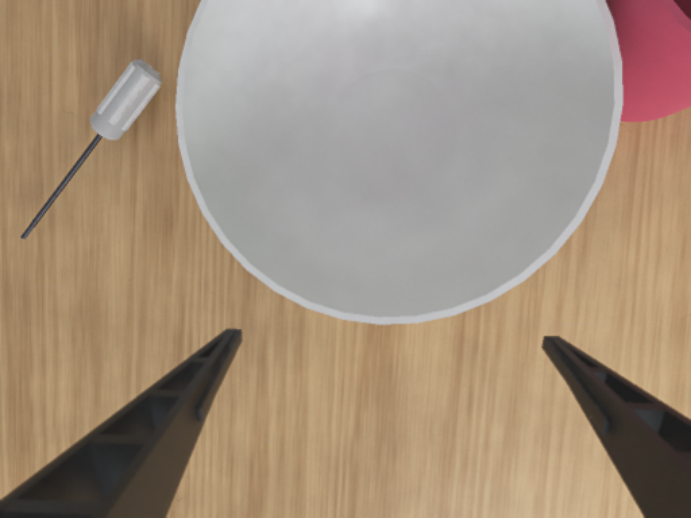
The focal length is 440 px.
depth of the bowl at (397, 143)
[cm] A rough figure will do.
24 centimeters
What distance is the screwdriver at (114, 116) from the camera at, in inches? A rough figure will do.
10 inches
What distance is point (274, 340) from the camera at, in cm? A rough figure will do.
26 centimeters
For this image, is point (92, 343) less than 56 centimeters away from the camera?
yes
